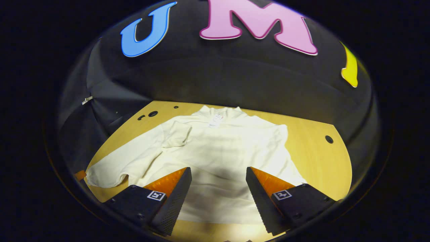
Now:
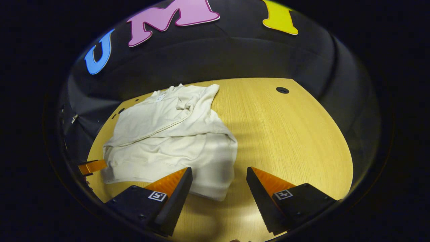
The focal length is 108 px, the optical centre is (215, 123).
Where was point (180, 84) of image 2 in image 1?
[238, 108]
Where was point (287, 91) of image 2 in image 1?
[332, 141]
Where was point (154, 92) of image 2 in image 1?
[204, 106]
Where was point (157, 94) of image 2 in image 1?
[209, 112]
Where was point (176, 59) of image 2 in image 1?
[252, 80]
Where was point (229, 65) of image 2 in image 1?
[297, 104]
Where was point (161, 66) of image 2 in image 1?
[230, 80]
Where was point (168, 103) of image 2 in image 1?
[233, 132]
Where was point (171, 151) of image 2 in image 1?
hidden
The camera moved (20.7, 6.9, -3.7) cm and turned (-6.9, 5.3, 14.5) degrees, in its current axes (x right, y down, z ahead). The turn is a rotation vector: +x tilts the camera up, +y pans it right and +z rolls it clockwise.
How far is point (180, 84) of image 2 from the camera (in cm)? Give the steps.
Match in image 1: (238, 108)
Lens distortion: too large to triangulate
Depth ≈ 48.6 cm
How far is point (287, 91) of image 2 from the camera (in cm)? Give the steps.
Match in image 1: (332, 141)
Lens distortion: too large to triangulate
Depth ≈ 34.6 cm
